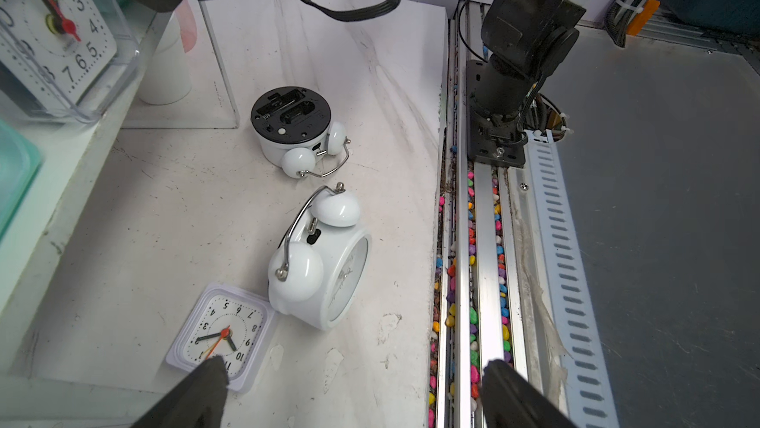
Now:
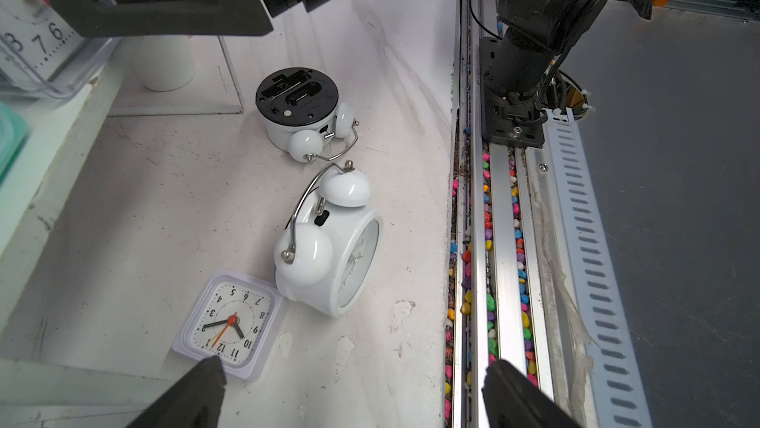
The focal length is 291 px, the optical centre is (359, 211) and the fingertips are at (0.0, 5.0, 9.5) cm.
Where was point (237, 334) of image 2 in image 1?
[229, 347]
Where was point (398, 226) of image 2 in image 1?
[387, 242]
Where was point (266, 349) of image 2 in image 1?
[258, 361]
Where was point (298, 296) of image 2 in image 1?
[290, 310]
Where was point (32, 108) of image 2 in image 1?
[55, 135]
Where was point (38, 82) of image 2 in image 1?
[68, 108]
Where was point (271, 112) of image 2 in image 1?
[266, 130]
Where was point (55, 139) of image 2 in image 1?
[67, 168]
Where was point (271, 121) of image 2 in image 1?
[265, 138]
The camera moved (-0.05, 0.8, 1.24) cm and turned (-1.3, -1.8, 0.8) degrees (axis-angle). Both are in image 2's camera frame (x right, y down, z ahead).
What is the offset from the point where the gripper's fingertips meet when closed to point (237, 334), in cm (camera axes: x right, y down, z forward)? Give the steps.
Same point in image 1: (229, 347)
Lens distortion: small
Corrected for the turn = (229, 347) rotated by (1.3, 1.8, -0.8) degrees = (243, 339)
Shift in x = 243 - 237 = 6 px, too small to triangulate
Depth by eye: about 21.5 cm
Right of the camera: about -9.0 cm
Down from the camera: about 8.5 cm
Offset = (right, down, depth) - fingertips = (-9.0, 8.5, 21.5) - (0.0, 5.0, 9.5) = (-9.0, 3.5, 12.0) cm
Between the fingers? no
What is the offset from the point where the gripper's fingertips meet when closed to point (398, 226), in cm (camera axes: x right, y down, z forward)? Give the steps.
Same point in image 1: (387, 242)
Lens distortion: small
Corrected for the turn = (387, 242) rotated by (1.3, 1.8, -0.8) degrees = (397, 235)
Shift in y = 235 - 226 = 9 px, too small to triangulate
Depth by eye: about 29.1 cm
Right of the camera = (x - centre x) * depth / focal length = (398 - 359) * 29.1 / 291 = 3.9 cm
Down from the camera = (y - centre y) * depth / focal length = (226 - 211) * 29.1 / 291 = 1.5 cm
Offset = (right, down, depth) - fingertips = (3.9, 1.5, 29.1) - (0.0, 5.0, 9.5) = (3.9, -3.5, 19.6) cm
Between the fingers? no
